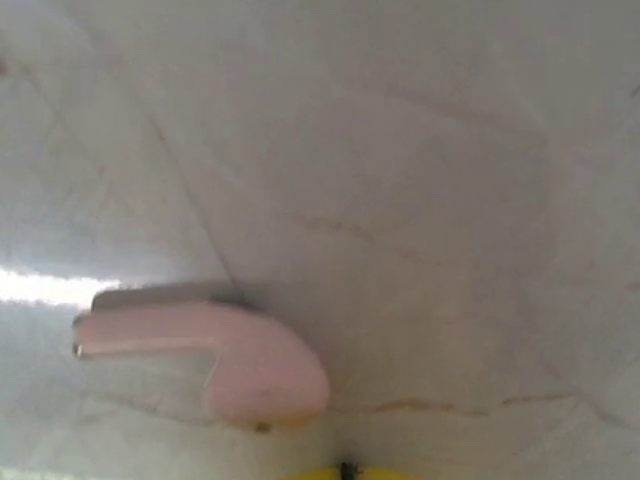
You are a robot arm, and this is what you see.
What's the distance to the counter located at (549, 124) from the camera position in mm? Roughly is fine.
69
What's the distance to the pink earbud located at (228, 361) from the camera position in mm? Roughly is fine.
83
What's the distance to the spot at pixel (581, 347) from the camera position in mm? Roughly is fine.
80
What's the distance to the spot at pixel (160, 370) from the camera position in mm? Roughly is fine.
85
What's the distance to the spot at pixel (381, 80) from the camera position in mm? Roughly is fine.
69
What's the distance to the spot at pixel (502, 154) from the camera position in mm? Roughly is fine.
71
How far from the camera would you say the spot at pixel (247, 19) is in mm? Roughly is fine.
67
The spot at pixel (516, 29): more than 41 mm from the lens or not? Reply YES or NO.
YES
